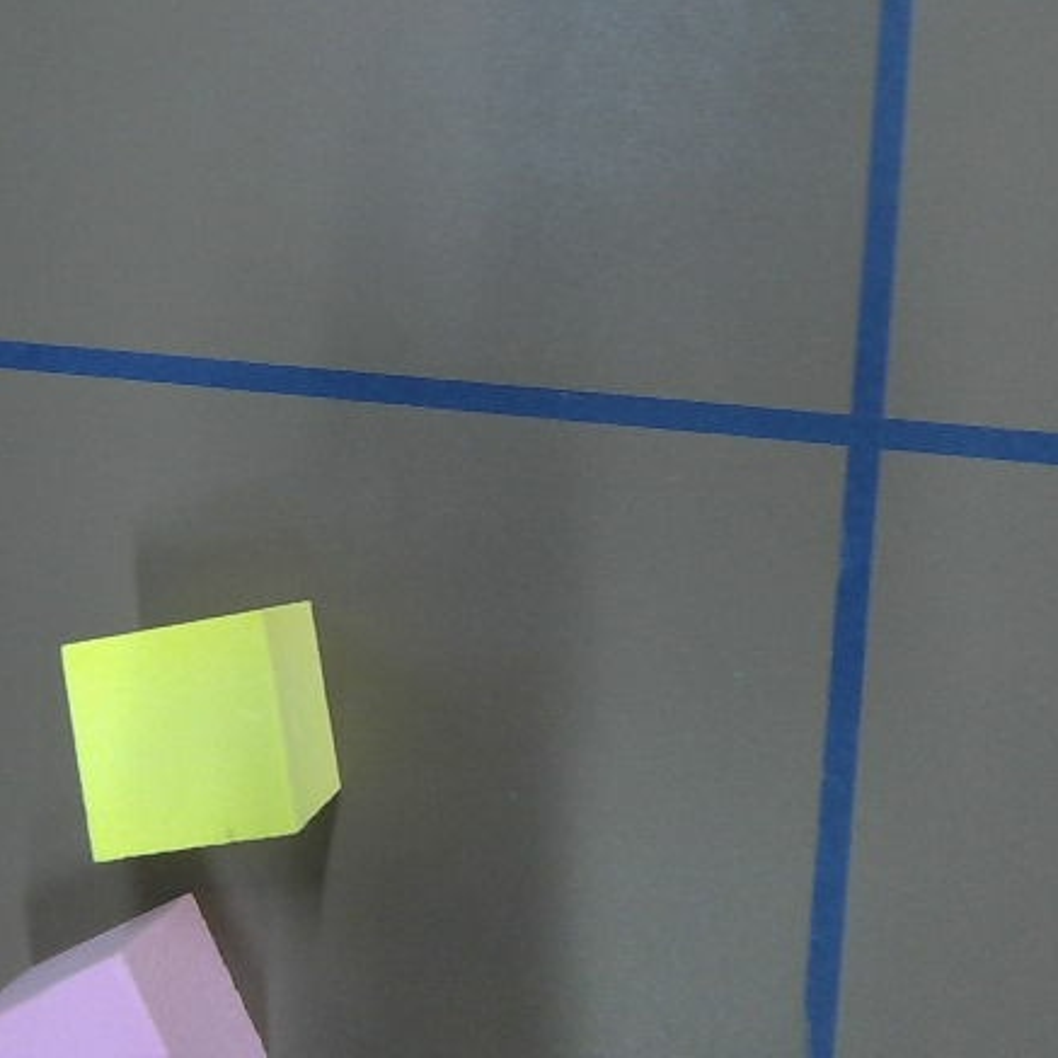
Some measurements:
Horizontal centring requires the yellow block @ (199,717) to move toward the right.
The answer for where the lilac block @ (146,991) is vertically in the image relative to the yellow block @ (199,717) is down.
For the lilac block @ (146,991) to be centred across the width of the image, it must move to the right.
